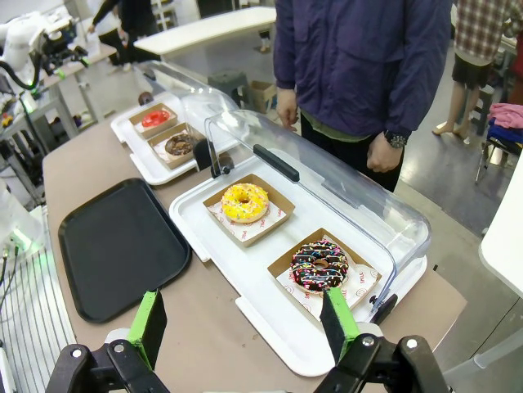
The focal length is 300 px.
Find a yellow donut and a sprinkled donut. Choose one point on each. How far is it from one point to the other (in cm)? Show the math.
Yellow donut: pixel (243, 201), depth ≈ 58.8 cm
Sprinkled donut: pixel (320, 264), depth ≈ 45.8 cm
Gap in the image plane ≈ 16.4 cm
Depth gap = 58.8 − 45.8 = 13.0 cm
Total distance = √(gap in the image plane² + depth gap²) = √(16.4² + 13.0²) = 20.9 cm
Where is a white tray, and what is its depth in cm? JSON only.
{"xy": [291, 331], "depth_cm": 42.1}
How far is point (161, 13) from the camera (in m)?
3.04
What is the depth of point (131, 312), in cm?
46.6
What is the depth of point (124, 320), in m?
0.46
